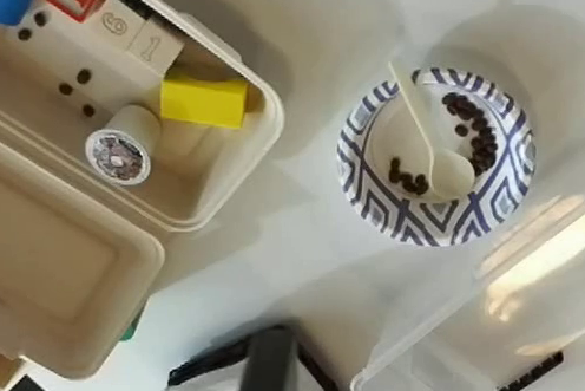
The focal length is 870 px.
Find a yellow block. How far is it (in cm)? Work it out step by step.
Location: (206, 103)
Endpoints: (161, 97), (246, 104)
Span in the image = sqrt((246 - 161)^2 + (104 - 97)^2) = 85 px
True span ≈ 6.2 cm
Distance = focal length * true span / span in the image = 870 * 6.2 / 85 = 63.5 cm
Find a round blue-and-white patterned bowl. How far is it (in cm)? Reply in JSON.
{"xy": [427, 223], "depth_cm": 70.4}
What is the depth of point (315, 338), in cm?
81.2
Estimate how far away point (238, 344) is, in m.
0.817
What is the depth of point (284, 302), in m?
0.789
